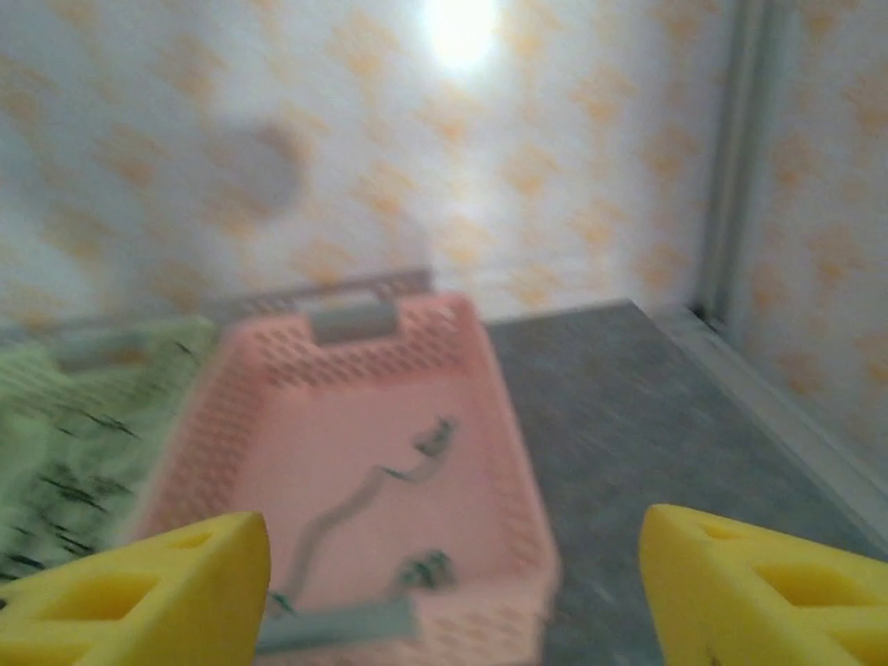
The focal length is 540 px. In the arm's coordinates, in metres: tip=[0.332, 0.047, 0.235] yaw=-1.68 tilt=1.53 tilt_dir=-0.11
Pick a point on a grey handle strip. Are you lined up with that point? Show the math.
Grey handle strip: at (350, 323)
Going straight down, the gripper lands: below the picture
Offset right in the picture ≈ -0.102 m
Offset up in the picture ≈ 0.356 m
Picture right, in the arm's axes = (cos(yaw), sin(yaw)) = (cos(-1.68), sin(-1.68)) = (-0.109, -0.994)
Picture up, in the arm's axes = (-sin(yaw), cos(yaw)) = (0.994, -0.109)
Move = offset right * picture right + offset up * picture up = -0.102 * (-0.109, -0.994) + 0.356 * (0.994, -0.109) = (0.365, 0.063) m
Target = tip + move = (0.332, 0.047) + (0.365, 0.063) = (0.697, 0.110) m
Length of the move = sqrt(0.365^2 + 0.063^2) = 0.370 m
Lined up (within 0.02 m)? 0.370 >= 0.02, so no
